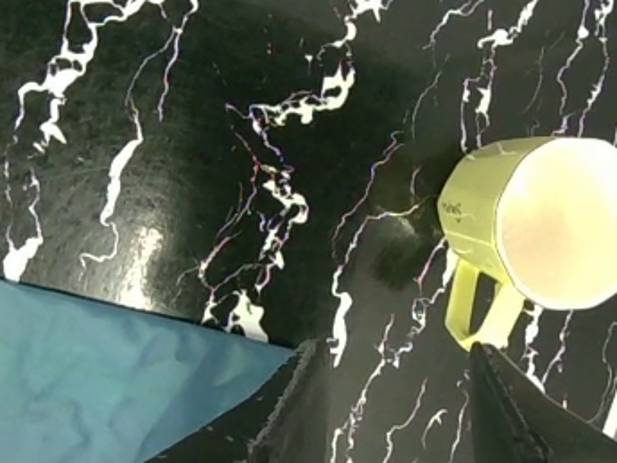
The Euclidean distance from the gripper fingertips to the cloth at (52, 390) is thirty-one centimetres.
